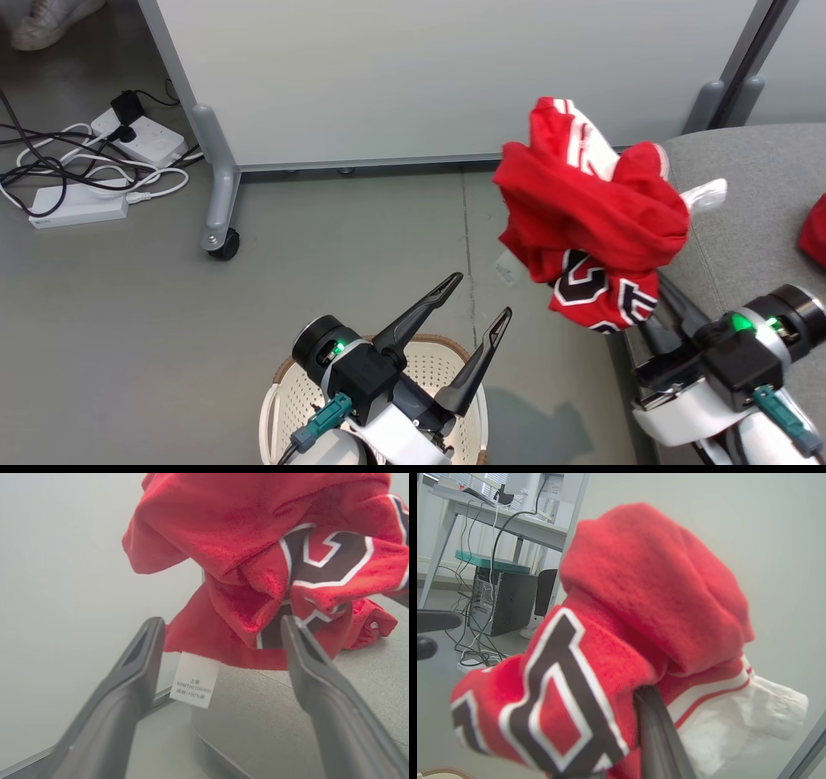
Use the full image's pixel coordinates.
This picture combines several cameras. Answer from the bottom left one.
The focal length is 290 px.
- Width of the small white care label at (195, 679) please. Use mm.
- 23 millimetres
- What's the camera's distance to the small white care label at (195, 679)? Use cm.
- 16.7 centimetres
